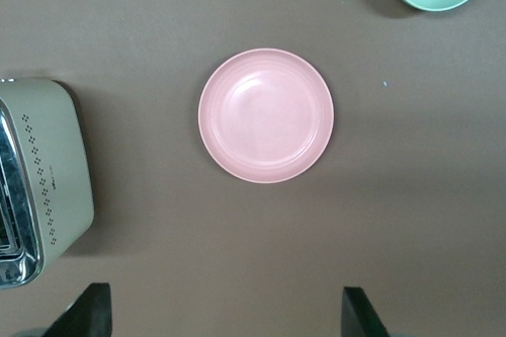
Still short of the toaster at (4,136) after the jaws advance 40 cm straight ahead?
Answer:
No.
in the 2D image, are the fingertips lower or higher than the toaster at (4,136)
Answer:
In the 2D image, the fingertips appear lower than the toaster at (4,136).
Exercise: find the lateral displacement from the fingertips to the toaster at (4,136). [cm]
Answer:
Should be 26.4 cm left.
